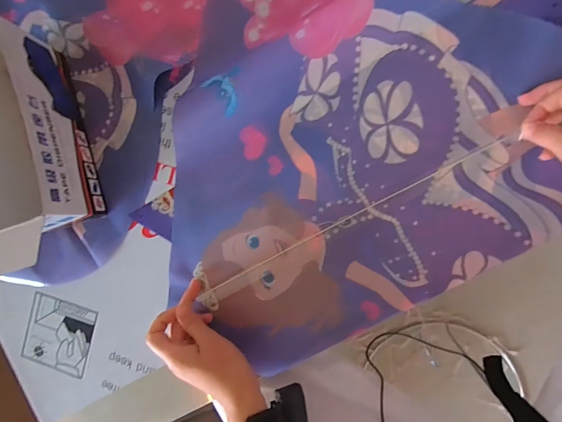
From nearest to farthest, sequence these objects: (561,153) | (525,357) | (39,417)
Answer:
(561,153), (39,417), (525,357)

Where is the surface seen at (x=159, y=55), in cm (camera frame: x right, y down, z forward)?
(-14.4, -18.5, 42.3)

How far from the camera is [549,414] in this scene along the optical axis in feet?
1.263

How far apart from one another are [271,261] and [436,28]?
306 millimetres

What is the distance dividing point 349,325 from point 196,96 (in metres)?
0.306

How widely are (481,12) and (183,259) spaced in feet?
1.378

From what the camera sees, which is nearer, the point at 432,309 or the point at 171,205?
the point at 171,205

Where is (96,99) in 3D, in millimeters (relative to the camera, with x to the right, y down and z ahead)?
(-229, -137, 439)

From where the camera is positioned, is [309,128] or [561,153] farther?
[309,128]

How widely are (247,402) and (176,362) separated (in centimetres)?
8.2

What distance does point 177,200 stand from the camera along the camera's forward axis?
1.408 feet

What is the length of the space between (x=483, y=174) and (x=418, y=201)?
2.67 inches

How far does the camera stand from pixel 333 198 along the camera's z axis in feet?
1.294

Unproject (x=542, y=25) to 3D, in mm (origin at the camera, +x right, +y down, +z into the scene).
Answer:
(260, -184, 360)

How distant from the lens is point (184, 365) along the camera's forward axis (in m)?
0.356

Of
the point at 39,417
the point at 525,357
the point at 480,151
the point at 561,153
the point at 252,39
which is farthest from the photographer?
the point at 525,357

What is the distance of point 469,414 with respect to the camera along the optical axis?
2.476 feet

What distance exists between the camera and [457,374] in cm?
78.6

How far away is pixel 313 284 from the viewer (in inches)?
15.78

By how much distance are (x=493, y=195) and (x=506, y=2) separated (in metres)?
0.197

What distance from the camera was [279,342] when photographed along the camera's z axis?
404mm

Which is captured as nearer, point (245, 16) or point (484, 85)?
point (484, 85)

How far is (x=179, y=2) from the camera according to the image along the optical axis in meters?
0.426
